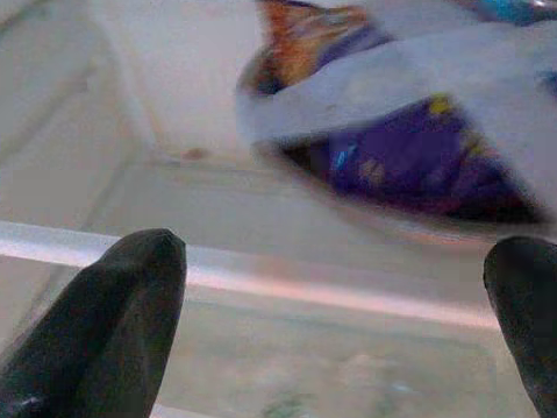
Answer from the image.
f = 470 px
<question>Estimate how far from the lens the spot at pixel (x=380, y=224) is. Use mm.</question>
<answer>Approximately 127 mm.</answer>
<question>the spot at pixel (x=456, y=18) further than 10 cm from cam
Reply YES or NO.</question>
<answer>YES</answer>
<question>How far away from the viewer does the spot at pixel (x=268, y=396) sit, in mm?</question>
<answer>I'd say 332 mm.</answer>
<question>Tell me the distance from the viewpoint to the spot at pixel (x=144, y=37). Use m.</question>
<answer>The spot at pixel (x=144, y=37) sits about 0.374 m away.</answer>
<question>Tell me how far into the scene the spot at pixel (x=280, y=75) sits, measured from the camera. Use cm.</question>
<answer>17.4 cm from the camera.</answer>
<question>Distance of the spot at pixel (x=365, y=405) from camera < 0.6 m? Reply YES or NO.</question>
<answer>YES</answer>
